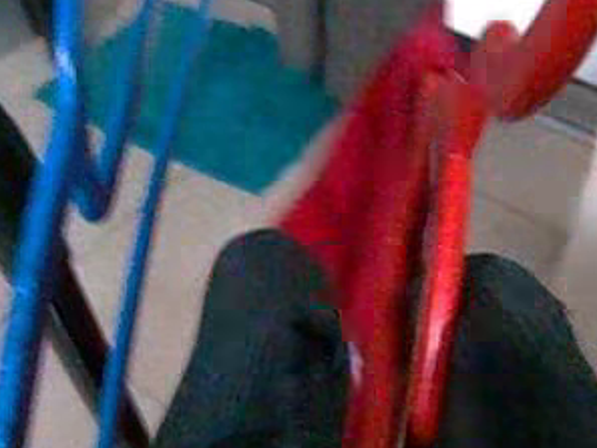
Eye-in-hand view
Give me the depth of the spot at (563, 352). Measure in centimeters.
About 7.1 cm
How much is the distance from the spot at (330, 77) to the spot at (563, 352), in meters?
About 0.975 m
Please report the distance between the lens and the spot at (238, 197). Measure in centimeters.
About 100.2 cm
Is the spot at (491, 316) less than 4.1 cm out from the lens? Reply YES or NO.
NO
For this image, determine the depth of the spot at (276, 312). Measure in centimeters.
About 7.4 cm
